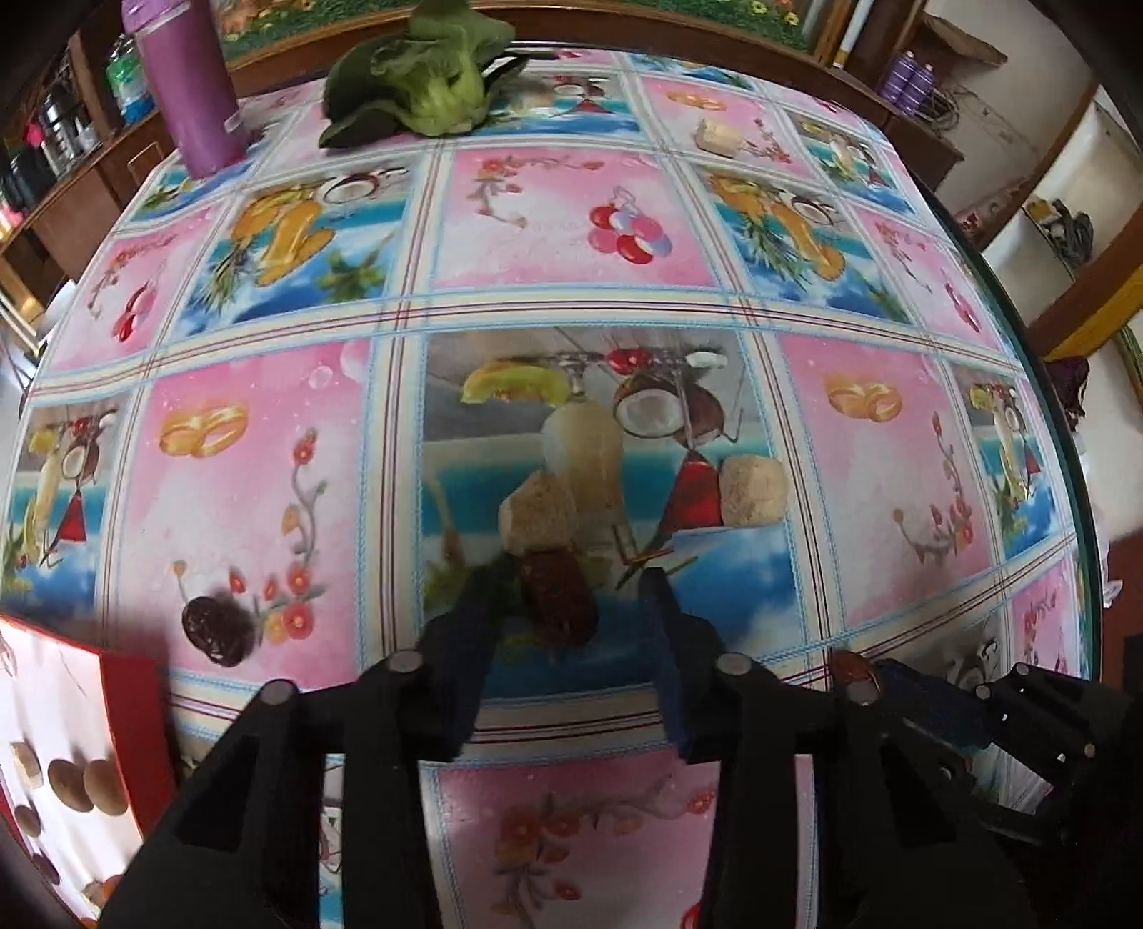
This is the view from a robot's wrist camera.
So how far is the pale chunk at [751, 489] from the tan lumpy fruit at [536, 511], in inches? No need to be exact. Tell me briefly.
Answer: About 3 inches.
need width of the tan lumpy fruit at [536, 511]
I need it in inches. No need to be exact. Tell me briefly.
Answer: Roughly 1 inch.
Estimate how far from the lens the pale chunk at [751, 489] is. I need it in inches. No need to be exact. Tell me briefly.
Answer: Estimated at 5 inches.
Would the dark red date at [559, 596] make it through a 2 inches-wide passage?
Answer: Yes.
